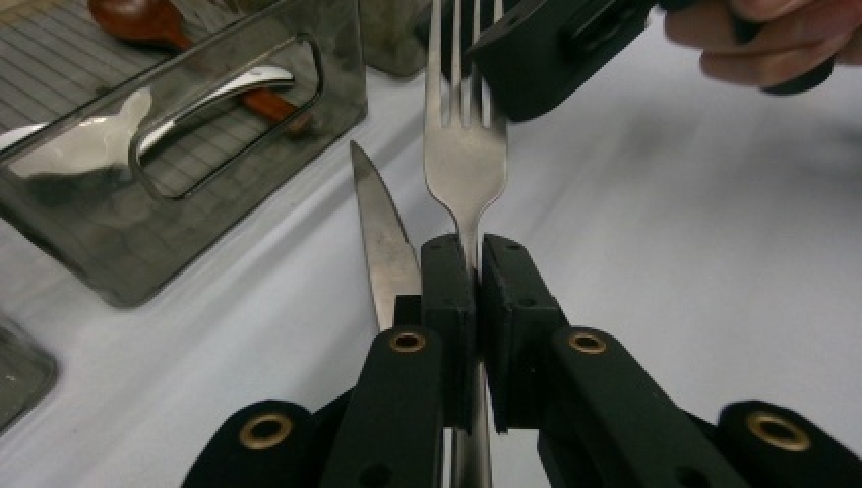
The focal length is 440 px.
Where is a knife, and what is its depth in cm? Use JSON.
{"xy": [391, 255], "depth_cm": 18.5}
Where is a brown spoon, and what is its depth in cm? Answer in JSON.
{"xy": [141, 21], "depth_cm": 25.3}
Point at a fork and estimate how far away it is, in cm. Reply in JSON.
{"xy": [464, 139], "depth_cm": 13.5}
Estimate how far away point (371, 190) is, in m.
0.204
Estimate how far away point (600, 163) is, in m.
0.222
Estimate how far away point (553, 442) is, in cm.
7.2
